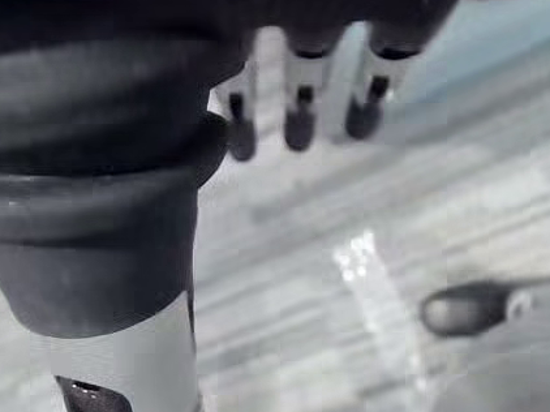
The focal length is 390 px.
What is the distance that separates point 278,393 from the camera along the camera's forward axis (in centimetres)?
56.3

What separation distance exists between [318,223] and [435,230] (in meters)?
0.160

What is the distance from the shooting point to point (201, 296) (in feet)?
2.007

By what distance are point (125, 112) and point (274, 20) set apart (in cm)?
4.2

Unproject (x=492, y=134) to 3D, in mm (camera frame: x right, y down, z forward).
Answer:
(296, -97, 543)

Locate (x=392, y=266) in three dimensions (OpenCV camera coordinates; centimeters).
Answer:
(16.2, 8.3, 54.8)

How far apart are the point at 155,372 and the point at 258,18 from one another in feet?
0.200

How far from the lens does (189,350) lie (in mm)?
75

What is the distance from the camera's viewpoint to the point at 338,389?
21.42 inches

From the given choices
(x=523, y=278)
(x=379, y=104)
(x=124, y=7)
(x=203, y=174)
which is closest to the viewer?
(x=124, y=7)

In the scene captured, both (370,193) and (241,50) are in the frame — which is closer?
(241,50)

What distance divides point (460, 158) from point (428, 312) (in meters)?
0.214

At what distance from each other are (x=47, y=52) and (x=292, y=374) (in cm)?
58.3

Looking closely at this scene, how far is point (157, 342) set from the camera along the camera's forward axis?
6.5cm

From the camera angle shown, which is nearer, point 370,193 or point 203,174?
point 203,174

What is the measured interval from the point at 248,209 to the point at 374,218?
7.50 inches

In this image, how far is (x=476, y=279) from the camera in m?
0.521

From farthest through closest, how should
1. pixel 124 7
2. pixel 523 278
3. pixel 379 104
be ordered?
pixel 523 278 → pixel 379 104 → pixel 124 7

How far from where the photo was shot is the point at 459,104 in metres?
0.558

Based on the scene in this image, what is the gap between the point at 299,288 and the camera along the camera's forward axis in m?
0.575

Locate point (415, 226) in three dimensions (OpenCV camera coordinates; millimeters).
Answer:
(193, 28, 548)

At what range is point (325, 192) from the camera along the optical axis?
58.7 centimetres

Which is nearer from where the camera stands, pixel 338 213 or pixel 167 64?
pixel 167 64
